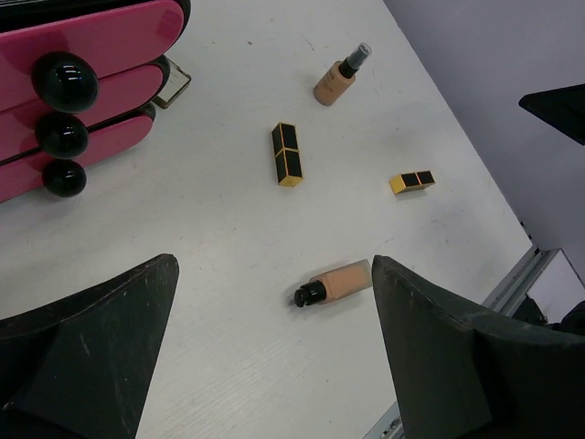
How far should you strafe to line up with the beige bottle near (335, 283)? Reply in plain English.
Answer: To be in line with the beige bottle near (335, 283), the fingertips should slide 5.8 centimetres to the right.
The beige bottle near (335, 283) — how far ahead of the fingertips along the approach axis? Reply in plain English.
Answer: The along-axis distance from the fingertips to the beige bottle near (335, 283) works out to 10.9 centimetres.
